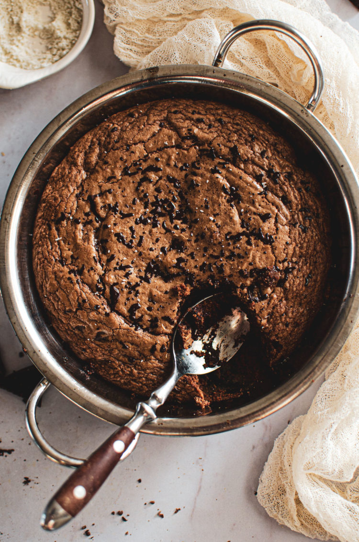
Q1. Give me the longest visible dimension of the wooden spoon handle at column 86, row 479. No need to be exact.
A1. I'd guess 8 centimeters.

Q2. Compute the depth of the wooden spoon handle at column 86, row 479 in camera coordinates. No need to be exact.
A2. 30 centimeters or so.

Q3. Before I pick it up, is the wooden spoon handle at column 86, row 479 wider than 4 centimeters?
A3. nope

